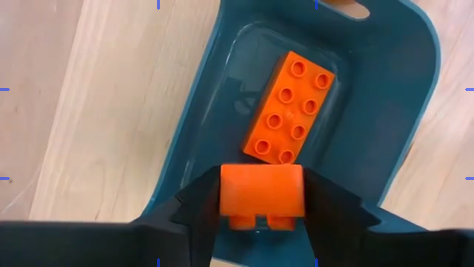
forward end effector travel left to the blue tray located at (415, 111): 1.3 cm
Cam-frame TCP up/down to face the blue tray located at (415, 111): up
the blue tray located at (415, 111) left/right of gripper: right
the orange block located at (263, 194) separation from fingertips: 1.9 cm
